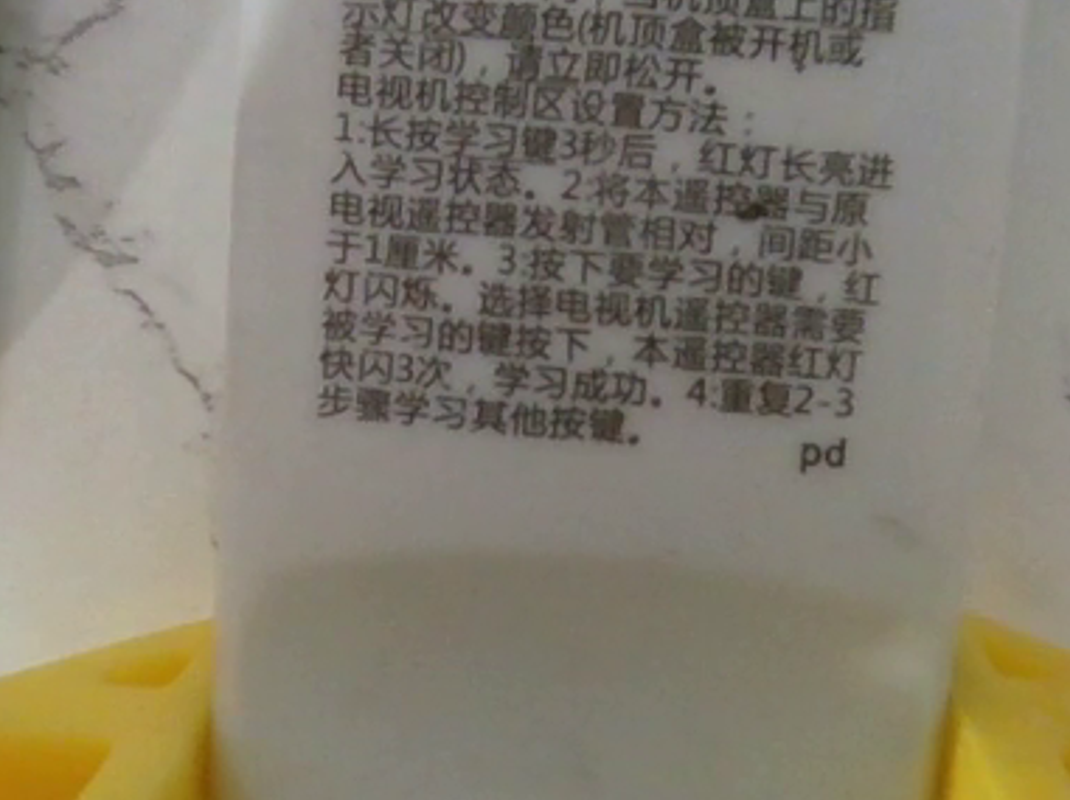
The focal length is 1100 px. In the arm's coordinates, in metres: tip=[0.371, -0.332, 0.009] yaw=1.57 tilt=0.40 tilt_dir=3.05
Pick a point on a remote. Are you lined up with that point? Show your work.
Remote: at (616, 223)
Spot straight below the gripper: (566, 671)
Gap right in the picture ≈ 0.002 m
Gap up in the picture ≈ 0.039 m
Picture right, in the arm's axes = (cos(yaw), sin(yaw)) = (cos(1.57), sin(1.57)) = (0.001, 1.000)
Picture up, in the arm's axes = (-sin(yaw), cos(yaw)) = (-1.000, 0.001)
Move = gap right × picture right + gap up × picture up = 0.002 × (0.001, 1.000) + 0.039 × (-1.000, 0.001) = (-0.039, 0.002) m
New position = tip + move = (0.371, -0.332) + (-0.039, 0.002) = (0.332, -0.330) m
Length of the move = √((-0.039)² + 0.002²) = 0.039 m
Lined up (within 0.02 m)? 0.039 ≥ 0.02, so no
